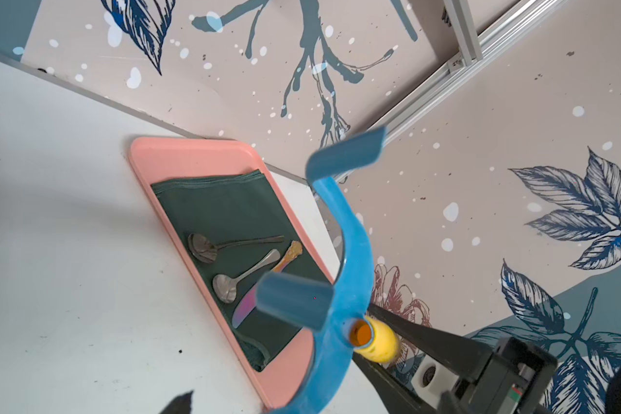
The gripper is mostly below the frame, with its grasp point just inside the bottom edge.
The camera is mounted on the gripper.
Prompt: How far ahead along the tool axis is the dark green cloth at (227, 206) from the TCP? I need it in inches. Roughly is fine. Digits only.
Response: 15

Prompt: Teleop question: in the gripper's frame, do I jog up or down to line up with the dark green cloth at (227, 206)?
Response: down

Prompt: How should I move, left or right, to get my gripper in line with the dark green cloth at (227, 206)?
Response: left

